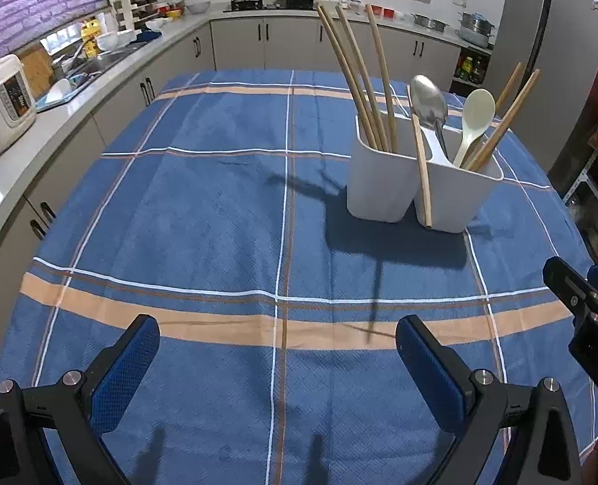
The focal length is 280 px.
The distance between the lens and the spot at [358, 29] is 61in.
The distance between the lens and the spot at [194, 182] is 12in.
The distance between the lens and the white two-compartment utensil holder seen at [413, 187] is 9in.
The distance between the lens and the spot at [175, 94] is 18in.
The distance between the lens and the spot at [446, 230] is 11in.
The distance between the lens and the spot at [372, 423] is 7in.
